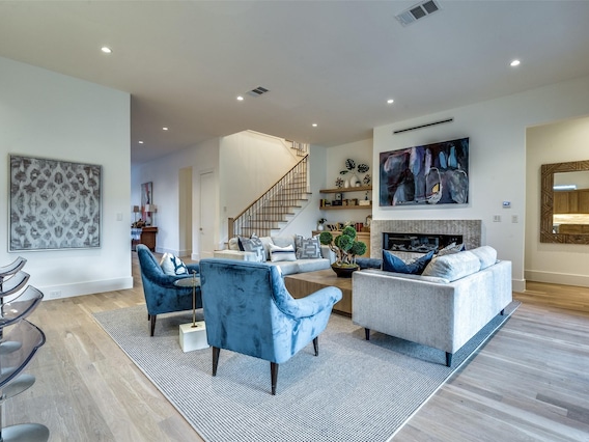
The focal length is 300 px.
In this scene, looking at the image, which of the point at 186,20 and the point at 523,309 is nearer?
the point at 186,20

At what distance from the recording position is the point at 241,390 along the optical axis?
6.59ft

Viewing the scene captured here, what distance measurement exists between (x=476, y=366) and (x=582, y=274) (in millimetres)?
4436

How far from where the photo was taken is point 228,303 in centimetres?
203

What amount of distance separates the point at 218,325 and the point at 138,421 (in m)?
0.67

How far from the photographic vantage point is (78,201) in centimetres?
432

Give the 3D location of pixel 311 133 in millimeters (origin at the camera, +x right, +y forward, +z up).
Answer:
(398, 7022, 2033)

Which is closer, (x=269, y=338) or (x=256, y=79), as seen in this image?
(x=269, y=338)

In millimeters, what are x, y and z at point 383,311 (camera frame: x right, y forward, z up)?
(767, 2612, -784)

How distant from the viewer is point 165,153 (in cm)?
930

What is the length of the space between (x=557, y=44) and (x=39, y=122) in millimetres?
6396

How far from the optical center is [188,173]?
9.16 m

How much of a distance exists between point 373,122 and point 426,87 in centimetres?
174

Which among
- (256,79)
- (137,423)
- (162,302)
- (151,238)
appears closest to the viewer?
(137,423)

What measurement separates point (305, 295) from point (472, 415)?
2.08 metres

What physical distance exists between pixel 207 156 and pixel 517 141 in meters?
6.53

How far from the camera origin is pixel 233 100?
4.98 meters

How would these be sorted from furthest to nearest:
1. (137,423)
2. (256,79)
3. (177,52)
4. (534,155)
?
(534,155) > (256,79) > (177,52) > (137,423)

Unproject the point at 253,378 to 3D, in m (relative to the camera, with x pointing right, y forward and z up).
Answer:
(-0.29, 2.17, -1.13)

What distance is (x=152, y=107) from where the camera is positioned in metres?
5.36

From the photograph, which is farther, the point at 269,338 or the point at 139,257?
the point at 139,257

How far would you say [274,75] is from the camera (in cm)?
410

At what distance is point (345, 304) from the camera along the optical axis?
337 cm
